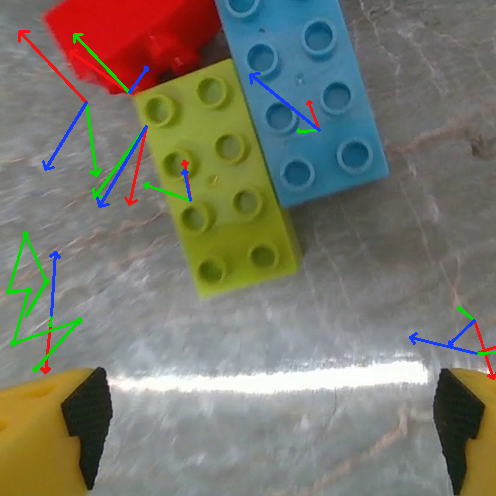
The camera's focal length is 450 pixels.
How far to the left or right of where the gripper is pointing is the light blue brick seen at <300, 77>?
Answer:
0.008 meters right
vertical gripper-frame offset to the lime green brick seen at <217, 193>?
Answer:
0.023 meters up
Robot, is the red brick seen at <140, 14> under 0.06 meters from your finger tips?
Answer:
No
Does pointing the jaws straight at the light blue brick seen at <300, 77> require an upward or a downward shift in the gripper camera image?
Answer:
Up
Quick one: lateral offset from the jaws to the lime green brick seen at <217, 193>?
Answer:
0.015 meters left
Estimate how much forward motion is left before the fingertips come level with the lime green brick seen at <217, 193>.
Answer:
0.051 meters
